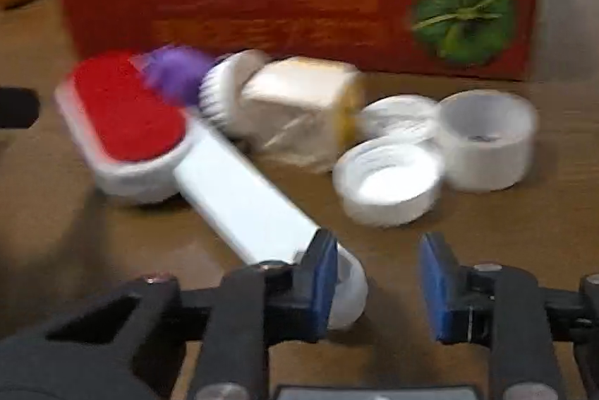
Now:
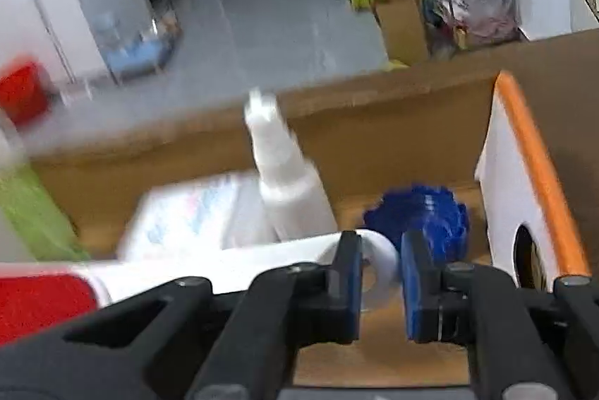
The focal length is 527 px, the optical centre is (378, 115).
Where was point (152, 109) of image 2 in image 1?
hidden
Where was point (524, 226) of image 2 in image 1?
out of view
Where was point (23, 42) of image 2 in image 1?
out of view
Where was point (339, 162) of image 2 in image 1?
out of view
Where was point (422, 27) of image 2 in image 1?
out of view
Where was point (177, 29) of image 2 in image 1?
out of view
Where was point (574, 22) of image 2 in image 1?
out of view
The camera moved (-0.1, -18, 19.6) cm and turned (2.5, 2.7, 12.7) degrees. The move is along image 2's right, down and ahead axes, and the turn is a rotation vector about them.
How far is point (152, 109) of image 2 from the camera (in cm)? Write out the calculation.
Same point in image 1: hidden, so can't triangulate
Depth ≈ 224.3 cm
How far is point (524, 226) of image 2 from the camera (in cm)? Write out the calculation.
Same point in image 1: out of view, so can't triangulate
Depth ≈ 20.0 cm
